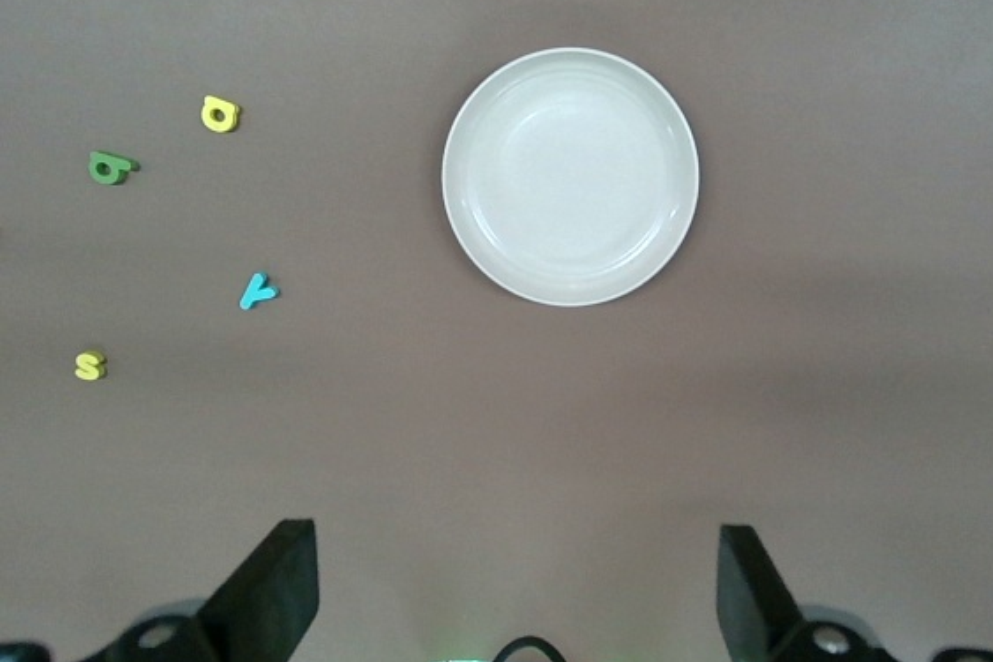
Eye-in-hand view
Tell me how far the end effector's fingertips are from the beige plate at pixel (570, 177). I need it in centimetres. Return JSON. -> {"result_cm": 40.9}
